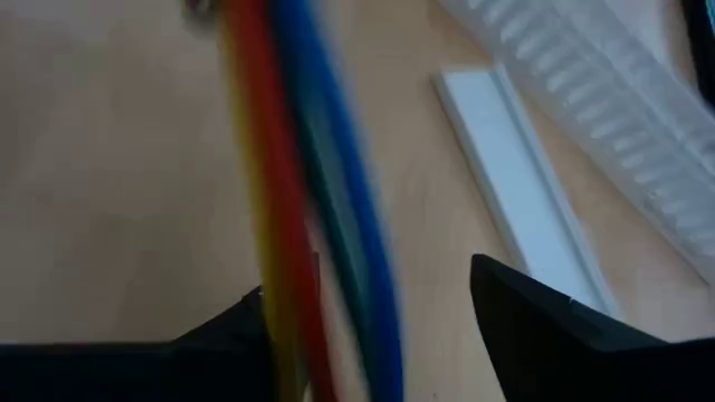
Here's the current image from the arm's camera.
depth of the point at <670, 235>:
257 millimetres
the point at <10, 281> depth value:
106 millimetres
the point at <659, 66> to the point at <531, 208> dist:
126 millimetres
greater camera distance (the point at <209, 279>, the point at <659, 66>):
the point at <659, 66>
the point at <547, 333>/the point at <531, 208> closer to camera:
the point at <547, 333>
depth to the point at <163, 289>:
122 millimetres
